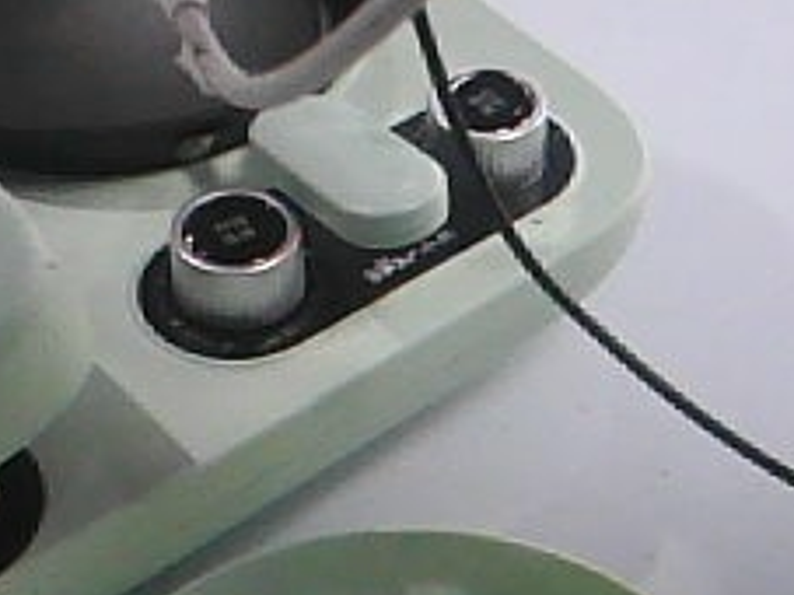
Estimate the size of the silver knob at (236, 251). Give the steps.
Physical size ≈ 3.6 cm
Opposite edges: (232, 189), (243, 329)
Size in pixels = √((243 - 232)² + (329 - 189)²) = 140 px
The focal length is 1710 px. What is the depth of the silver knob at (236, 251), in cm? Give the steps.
Depth = focal length · physical size / size in pixels = 1710 · 3.6 / 140 = 44.0 cm
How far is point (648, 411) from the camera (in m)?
0.503
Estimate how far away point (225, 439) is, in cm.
41.3
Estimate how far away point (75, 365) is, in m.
0.364
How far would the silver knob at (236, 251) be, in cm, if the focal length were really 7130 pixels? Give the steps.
Depth = focal length · physical size / size in pixels = 7130 · 3.6 / 140 = 183.3 cm
